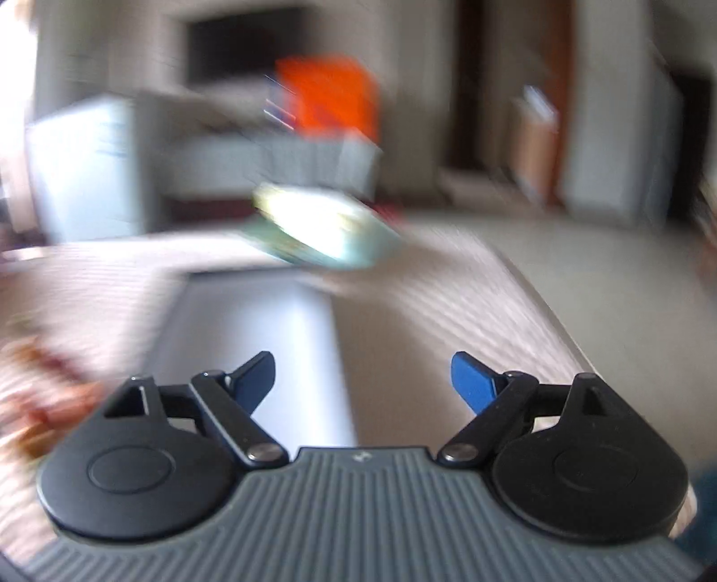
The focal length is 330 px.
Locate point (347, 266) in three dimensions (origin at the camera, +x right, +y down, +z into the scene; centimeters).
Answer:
(-2.0, -1.1, 42.6)

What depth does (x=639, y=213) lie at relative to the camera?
2.28 metres

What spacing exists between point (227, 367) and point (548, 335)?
1.119ft

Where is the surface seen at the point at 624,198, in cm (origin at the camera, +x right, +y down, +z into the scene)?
(230.0, -67.0, 220.6)

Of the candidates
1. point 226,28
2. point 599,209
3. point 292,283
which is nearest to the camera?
point 292,283

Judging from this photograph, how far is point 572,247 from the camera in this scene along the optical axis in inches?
72.87

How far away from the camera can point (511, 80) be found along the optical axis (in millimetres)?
2780

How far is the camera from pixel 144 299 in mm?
381

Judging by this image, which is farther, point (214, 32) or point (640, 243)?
point (640, 243)

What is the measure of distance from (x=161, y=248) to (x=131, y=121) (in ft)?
4.92

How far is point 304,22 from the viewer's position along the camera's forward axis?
1.55 metres

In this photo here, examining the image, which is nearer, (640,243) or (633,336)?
(633,336)

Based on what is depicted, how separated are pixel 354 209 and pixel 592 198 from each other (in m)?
2.65

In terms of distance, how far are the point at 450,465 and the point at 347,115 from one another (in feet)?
5.67

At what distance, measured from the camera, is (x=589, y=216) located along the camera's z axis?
7.538 feet

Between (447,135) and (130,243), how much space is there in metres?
1.97

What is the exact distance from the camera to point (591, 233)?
6.857 feet

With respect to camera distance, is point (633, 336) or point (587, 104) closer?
point (633, 336)

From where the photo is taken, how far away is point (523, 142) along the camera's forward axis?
2804mm

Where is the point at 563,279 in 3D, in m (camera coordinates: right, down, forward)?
(1.044, 0.022, 1.508)

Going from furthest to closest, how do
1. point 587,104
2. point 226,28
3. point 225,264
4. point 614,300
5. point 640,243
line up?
point 640,243, point 587,104, point 226,28, point 614,300, point 225,264

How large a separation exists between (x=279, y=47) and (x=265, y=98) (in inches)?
14.10

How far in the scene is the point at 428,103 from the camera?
1880 millimetres
